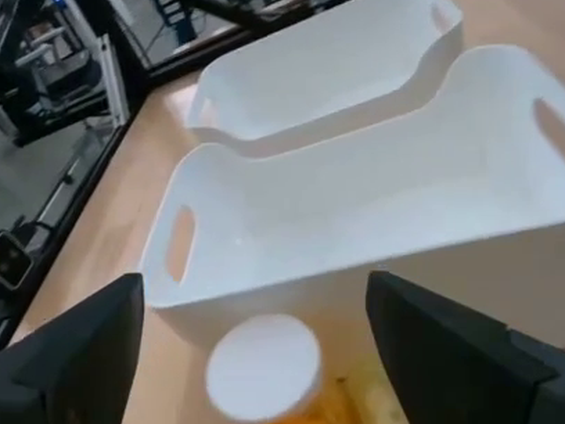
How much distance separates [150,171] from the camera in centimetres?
48.7

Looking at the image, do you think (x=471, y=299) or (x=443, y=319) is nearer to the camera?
(x=443, y=319)

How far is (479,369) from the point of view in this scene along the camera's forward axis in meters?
0.074

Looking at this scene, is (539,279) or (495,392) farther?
(539,279)

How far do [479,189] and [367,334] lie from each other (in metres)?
0.137

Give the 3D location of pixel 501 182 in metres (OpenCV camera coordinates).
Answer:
(0.126, -0.017, 0.280)

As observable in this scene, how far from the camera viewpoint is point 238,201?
320 mm

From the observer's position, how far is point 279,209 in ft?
1.066

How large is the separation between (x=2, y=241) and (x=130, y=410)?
8.88 inches

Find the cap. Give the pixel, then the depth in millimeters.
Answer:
(262, 365), 171 millimeters

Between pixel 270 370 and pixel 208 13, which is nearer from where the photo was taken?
pixel 270 370

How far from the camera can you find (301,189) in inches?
12.37

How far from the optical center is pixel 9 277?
14.69 inches

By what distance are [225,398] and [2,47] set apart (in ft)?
2.636

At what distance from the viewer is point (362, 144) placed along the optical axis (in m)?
0.291

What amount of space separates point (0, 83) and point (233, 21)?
407mm

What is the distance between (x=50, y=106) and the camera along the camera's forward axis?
77.7 cm

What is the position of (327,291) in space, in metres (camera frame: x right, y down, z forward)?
(0.017, 0.032, 0.182)
